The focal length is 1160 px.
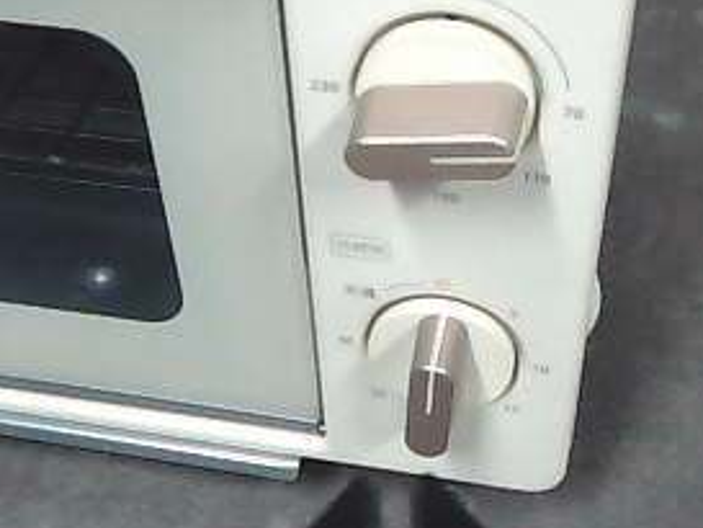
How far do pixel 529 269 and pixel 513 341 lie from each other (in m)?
0.025

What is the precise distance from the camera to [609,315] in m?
0.387

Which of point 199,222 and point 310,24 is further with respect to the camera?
point 199,222

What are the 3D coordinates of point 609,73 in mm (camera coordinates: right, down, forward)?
(47, -35, 211)

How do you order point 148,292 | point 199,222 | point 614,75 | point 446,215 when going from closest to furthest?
point 614,75, point 446,215, point 199,222, point 148,292

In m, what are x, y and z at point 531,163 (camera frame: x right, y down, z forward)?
(0.036, -0.020, 0.229)

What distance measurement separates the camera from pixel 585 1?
0.202 meters

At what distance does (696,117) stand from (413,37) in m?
0.280

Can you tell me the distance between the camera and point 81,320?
0.305 meters

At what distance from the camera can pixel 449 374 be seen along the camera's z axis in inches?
10.05

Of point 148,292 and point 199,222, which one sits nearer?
point 199,222

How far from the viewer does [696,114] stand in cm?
46.4

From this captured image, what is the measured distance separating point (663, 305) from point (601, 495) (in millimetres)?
82

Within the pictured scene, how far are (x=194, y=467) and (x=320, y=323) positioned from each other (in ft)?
0.307

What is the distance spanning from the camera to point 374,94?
219mm

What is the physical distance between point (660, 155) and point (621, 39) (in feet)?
0.819

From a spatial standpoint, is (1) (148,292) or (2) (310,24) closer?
(2) (310,24)

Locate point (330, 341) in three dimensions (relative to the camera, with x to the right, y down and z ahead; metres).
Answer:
(-0.005, 0.019, 0.282)

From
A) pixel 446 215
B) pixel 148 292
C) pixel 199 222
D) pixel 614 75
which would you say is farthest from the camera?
pixel 148 292

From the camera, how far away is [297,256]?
0.268 m

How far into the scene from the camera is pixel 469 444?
11.70 inches

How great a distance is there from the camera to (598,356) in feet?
1.227
